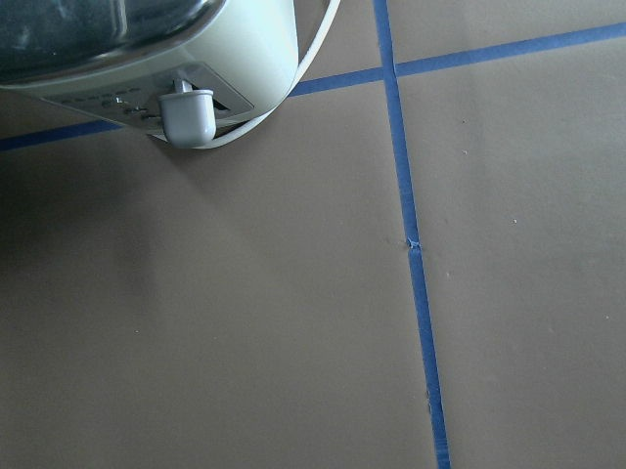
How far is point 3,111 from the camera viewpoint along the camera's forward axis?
0.386 metres

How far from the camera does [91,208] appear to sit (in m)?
0.381

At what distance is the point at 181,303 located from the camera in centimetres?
37.7

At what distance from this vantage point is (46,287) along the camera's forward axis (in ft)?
1.281

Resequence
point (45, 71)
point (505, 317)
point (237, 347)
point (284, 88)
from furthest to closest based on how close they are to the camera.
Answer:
1. point (237, 347)
2. point (505, 317)
3. point (284, 88)
4. point (45, 71)

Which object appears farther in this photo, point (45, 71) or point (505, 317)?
point (505, 317)

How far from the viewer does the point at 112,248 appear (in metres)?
0.381

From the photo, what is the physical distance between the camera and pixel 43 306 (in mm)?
392

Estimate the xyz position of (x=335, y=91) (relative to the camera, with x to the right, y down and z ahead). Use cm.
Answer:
(1.7, -11.3, 35.2)

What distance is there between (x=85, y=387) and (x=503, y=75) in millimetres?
423

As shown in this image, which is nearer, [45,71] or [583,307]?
[45,71]

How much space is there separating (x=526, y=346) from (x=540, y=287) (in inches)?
1.81

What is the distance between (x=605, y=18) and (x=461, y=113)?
0.395 feet

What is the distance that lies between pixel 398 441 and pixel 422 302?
0.113m

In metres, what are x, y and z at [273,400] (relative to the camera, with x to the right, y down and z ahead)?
(-0.033, 0.133, 0.372)

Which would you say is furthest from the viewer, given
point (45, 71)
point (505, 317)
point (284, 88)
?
point (505, 317)

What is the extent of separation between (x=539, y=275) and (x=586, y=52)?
0.166 metres

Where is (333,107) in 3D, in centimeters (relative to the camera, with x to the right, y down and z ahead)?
(1.5, -10.0, 35.3)

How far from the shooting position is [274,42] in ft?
0.871

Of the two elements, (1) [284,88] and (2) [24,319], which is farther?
(2) [24,319]

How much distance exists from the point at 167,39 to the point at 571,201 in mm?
296

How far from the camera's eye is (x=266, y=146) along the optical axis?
1.184 feet

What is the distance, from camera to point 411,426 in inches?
14.15
